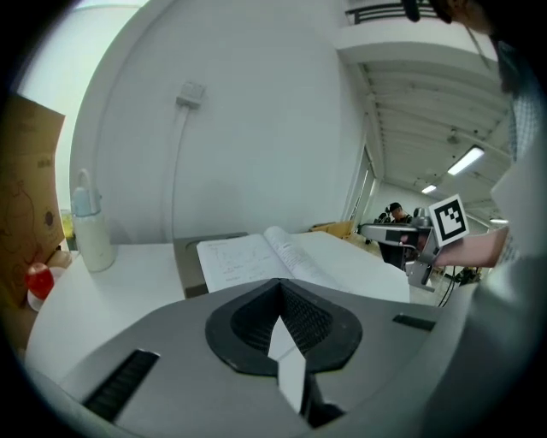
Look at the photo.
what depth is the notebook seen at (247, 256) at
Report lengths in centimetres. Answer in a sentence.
That's 28.5 cm.
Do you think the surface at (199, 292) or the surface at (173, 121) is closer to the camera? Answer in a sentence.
It's the surface at (199, 292).
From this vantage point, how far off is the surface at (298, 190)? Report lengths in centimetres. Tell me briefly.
86.0 cm.
